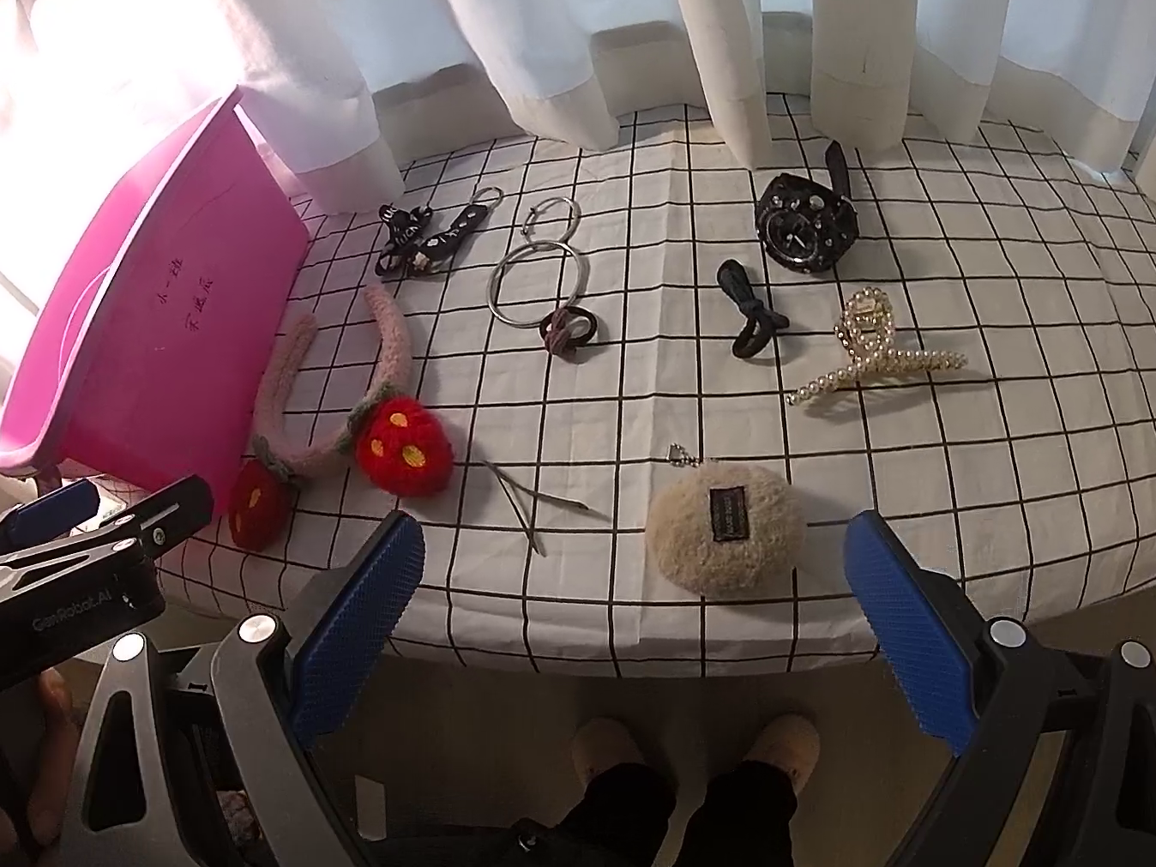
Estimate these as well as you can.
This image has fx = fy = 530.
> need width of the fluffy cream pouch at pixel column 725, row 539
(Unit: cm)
Approximately 7.2 centimetres.
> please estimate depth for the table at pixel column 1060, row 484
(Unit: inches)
Approximately 9.2 inches.
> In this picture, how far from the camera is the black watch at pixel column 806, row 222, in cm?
Approximately 29.8 centimetres.
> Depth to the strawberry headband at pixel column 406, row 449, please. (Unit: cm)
Approximately 28.3 centimetres.
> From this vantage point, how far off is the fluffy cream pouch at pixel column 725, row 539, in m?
Approximately 0.225 metres.
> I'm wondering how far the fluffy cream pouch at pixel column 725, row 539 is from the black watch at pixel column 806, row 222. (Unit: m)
Approximately 0.192 metres.
